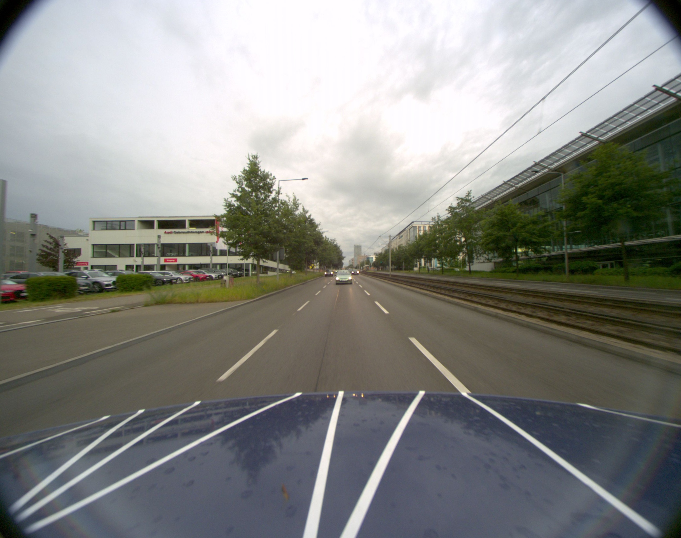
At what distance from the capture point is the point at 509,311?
9085 millimetres

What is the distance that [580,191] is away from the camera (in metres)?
19.8

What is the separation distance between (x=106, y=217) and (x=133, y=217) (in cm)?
521

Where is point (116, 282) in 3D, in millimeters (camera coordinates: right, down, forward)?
(-17803, 810, 18911)

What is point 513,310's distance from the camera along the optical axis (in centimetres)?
928

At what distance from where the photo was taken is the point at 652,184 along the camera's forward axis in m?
16.5

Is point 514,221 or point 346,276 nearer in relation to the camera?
point 346,276

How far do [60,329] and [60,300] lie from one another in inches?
284

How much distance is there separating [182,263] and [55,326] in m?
44.0

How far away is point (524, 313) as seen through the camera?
8.84m

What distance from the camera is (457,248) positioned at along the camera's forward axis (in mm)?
43932

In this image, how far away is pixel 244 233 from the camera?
1688 cm

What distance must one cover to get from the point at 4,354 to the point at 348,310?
8804 millimetres

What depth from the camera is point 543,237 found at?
29.7 meters

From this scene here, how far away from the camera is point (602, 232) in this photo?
2199 centimetres

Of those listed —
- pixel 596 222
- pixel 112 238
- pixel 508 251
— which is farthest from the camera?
pixel 112 238

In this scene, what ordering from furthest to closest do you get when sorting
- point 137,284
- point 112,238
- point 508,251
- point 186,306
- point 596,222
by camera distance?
1. point 112,238
2. point 508,251
3. point 596,222
4. point 137,284
5. point 186,306

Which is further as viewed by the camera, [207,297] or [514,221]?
[514,221]

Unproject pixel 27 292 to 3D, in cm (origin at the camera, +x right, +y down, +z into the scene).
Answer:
(-1750, 117, 1333)

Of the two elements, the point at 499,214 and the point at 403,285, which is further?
the point at 499,214

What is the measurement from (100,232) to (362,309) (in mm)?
59358

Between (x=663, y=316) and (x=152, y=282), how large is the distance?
24.4m

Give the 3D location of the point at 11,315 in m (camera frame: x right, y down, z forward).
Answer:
(-11.70, 1.53, 8.46)
